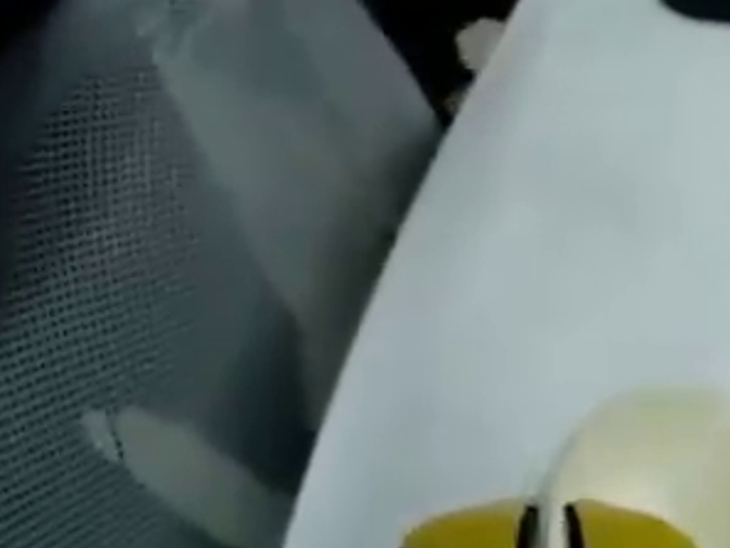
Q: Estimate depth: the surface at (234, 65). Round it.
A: Approx. 20 centimetres
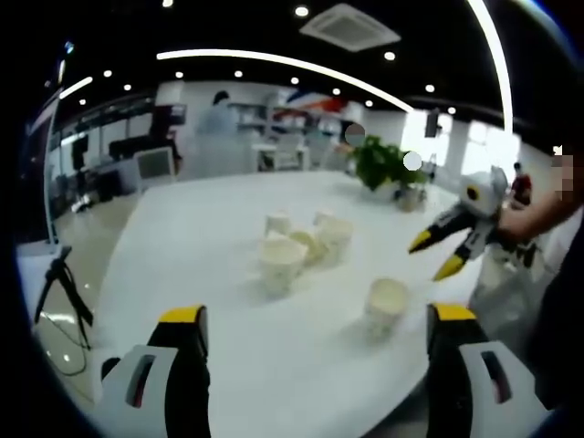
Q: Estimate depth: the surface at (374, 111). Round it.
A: Approx. 564 centimetres
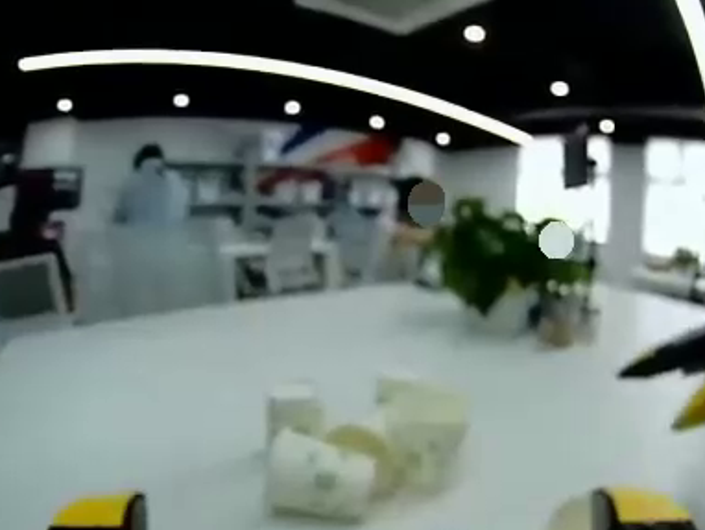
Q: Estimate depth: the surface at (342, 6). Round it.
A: Approx. 228 centimetres
